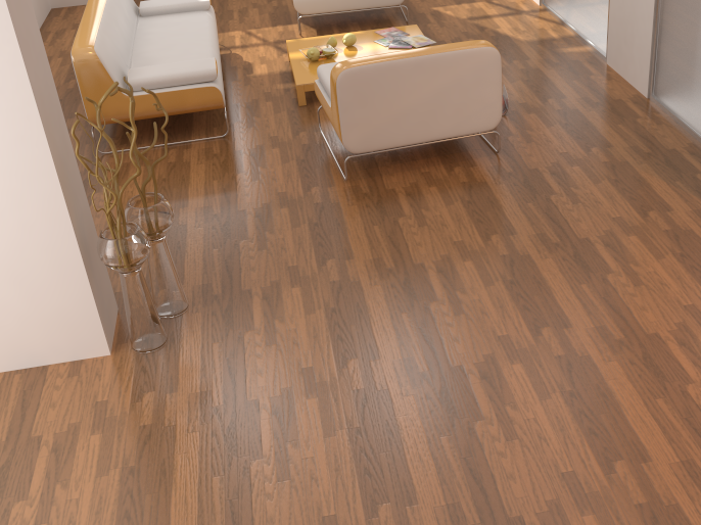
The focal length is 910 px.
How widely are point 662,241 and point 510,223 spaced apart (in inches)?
28.9

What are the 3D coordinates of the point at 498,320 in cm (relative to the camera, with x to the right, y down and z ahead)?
(62, 24, 375)

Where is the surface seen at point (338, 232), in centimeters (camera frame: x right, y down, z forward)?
(-6, -15, 453)

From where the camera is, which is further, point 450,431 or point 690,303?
point 690,303

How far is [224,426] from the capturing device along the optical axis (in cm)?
336

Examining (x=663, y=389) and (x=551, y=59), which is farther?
(x=551, y=59)

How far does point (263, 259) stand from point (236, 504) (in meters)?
1.58

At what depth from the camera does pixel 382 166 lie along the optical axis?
5.14 meters

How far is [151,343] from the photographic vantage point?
380cm

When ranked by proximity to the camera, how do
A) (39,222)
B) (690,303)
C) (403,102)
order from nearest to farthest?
(39,222)
(690,303)
(403,102)

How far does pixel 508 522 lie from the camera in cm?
282

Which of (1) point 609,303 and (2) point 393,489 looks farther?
(1) point 609,303

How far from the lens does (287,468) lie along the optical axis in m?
3.14

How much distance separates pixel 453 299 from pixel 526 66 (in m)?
2.97

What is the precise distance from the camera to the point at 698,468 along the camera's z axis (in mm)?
2924

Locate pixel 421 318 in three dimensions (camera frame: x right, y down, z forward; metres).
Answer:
(0.30, 0.24, 3.82)

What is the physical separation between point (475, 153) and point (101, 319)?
2391 millimetres

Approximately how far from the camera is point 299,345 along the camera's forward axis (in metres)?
3.74

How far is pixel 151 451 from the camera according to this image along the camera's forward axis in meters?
3.28

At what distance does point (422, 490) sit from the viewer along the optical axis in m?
2.98

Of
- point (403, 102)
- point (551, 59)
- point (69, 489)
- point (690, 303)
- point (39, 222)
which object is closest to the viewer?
point (69, 489)

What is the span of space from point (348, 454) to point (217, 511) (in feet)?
1.59

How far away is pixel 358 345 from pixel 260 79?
341 centimetres
